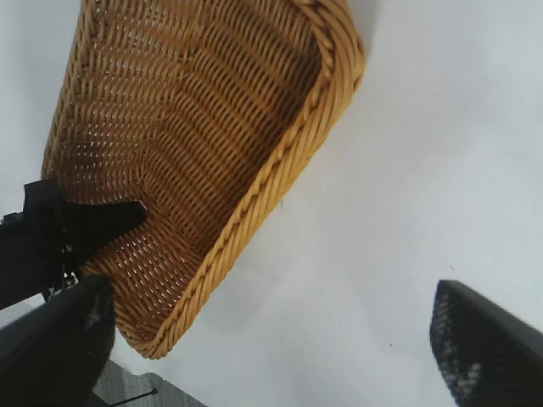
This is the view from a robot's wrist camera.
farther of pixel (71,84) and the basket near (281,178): pixel (71,84)
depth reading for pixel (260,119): 30.6 centimeters
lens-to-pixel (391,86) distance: 25.4 centimeters
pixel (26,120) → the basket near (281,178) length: 43.0 centimeters
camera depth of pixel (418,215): 25.7 centimeters
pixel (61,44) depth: 45.0 centimeters
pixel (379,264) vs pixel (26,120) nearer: pixel (379,264)
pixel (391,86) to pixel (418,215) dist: 7.7 centimeters
